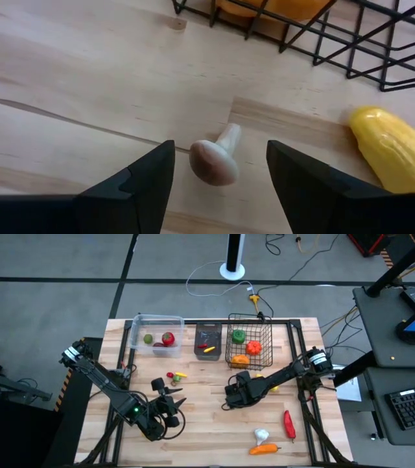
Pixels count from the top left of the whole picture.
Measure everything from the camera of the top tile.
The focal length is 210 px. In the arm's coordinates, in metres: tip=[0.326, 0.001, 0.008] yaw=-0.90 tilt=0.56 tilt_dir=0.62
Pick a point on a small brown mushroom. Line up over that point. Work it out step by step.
Small brown mushroom: pixel (213, 160)
Going straight down, the gripper lands at: (226, 151)
Error right in the image ~ -0.007 m
Error up in the image ~ -0.005 m
Image right, in the arm's axes = (cos(yaw), sin(yaw)) = (cos(-0.90), sin(-0.90)) = (0.622, -0.783)
Image up, in the arm's axes = (-sin(yaw), cos(yaw)) = (0.783, 0.622)
Move = error right * image right + error up * image up = -0.007 * (0.622, -0.783) + (-0.005) * (0.783, 0.622) = (-0.008, 0.002) m
New position = tip + move = (0.326, 0.001) + (-0.008, 0.002) = (0.318, 0.003) m
Length of the move = sqrt((-0.008)**2 + 0.002**2) = 0.008 m
Lined up already (within 0.02 m)? 0.008 < 0.02, so yes
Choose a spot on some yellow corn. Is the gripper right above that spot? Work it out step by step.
Yellow corn: pixel (387, 146)
Going straight down, the gripper lands at: (226, 151)
Error right in the image ~ 0.092 m
Error up in the image ~ 0.002 m
Image right, in the arm's axes = (cos(yaw), sin(yaw)) = (cos(-0.90), sin(-0.90)) = (0.622, -0.783)
Image up, in the arm's axes = (-sin(yaw), cos(yaw)) = (0.783, 0.622)
Move = error right * image right + error up * image up = 0.092 * (0.622, -0.783) + 0.002 * (0.783, 0.622) = (0.059, -0.071) m
New position = tip + move = (0.326, 0.001) + (0.059, -0.071) = (0.385, -0.070) m
Length of the move = sqrt(0.059**2 + (-0.071)**2) = 0.092 m
Lined up (within 0.02 m)? 0.092 >= 0.02, so no
